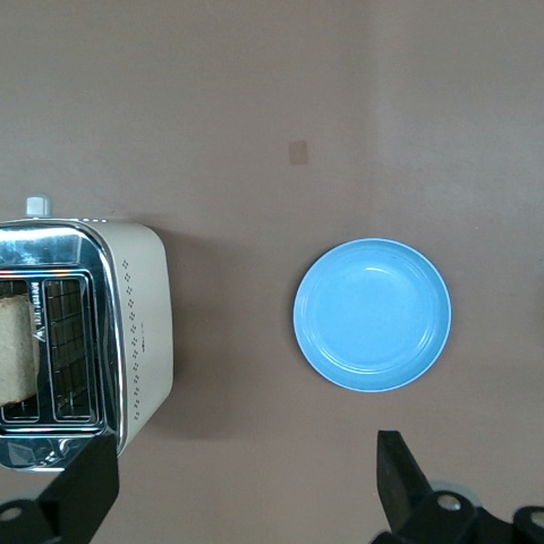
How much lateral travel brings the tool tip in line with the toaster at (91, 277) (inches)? It comes to 6.4in to the left.
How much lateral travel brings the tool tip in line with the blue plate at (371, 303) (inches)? It comes to 5.1in to the right.
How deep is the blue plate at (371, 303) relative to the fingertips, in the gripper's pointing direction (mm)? Close to 406mm.
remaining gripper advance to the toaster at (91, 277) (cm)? Roughly 24.7cm ahead of the tips.
